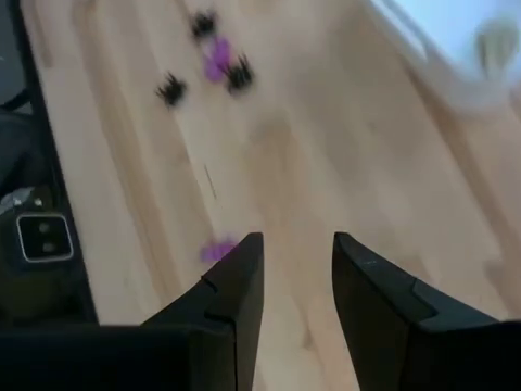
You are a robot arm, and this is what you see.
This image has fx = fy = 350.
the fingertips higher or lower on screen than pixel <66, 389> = higher
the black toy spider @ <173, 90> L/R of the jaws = left
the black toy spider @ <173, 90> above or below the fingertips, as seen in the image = above
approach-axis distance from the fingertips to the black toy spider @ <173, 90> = 8.6 in
